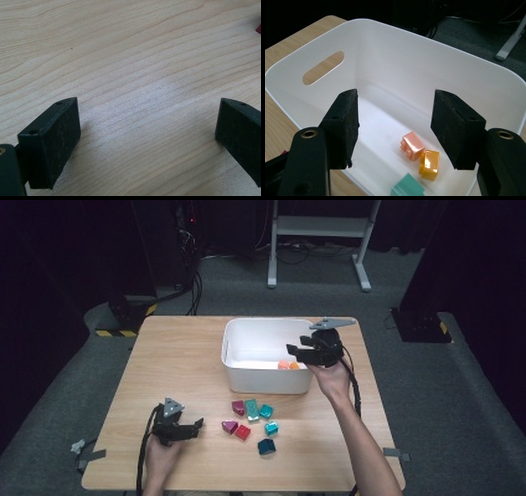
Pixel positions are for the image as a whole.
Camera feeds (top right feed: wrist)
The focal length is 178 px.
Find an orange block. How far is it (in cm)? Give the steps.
Position in the image: (429, 163)
Endpoints: (427, 179), (430, 150)
Size in the image = √((430 − 427)² + (179 − 150)²) = 29 px
Physical size ≈ 4.2 cm
Distance = focal length × physical size / size in the image = 178 × 4.2 / 29 = 25.8 cm
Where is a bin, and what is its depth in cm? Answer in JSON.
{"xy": [473, 68], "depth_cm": 20.9}
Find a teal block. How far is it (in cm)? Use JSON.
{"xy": [406, 186], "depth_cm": 22.4}
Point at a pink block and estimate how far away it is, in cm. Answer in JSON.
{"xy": [413, 146], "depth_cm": 25.8}
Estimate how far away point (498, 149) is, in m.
0.060
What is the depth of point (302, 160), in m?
0.055
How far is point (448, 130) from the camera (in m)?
0.084
